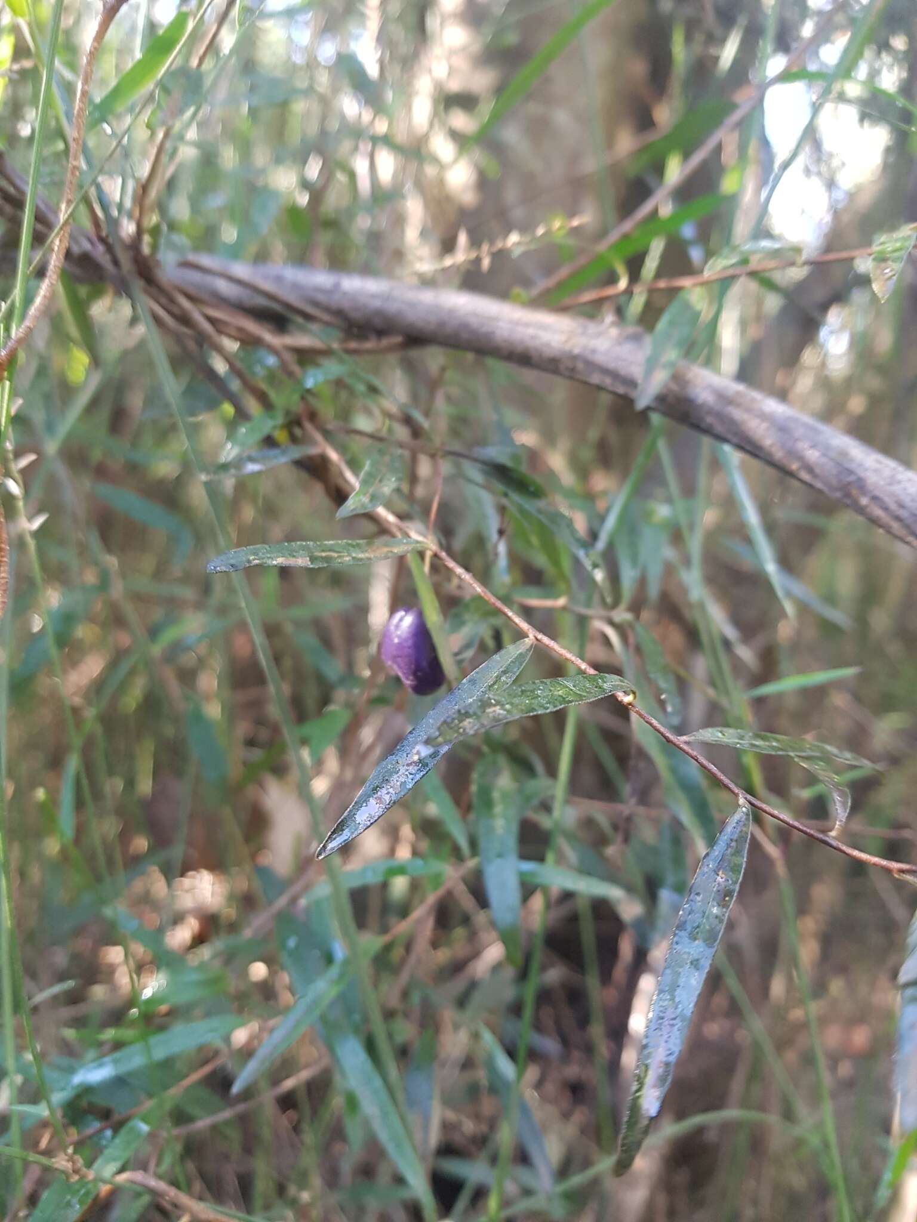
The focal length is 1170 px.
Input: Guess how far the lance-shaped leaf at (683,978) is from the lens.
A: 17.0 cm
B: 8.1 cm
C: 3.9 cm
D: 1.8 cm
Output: A
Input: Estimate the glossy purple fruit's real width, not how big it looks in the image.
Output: 1.1 cm.
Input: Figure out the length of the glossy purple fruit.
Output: 1.8 cm.
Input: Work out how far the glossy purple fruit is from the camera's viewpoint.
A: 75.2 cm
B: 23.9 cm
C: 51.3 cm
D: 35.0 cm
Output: B
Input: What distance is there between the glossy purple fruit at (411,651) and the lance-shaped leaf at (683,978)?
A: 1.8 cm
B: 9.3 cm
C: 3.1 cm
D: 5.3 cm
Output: B
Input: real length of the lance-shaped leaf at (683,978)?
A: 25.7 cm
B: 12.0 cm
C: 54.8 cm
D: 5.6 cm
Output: D
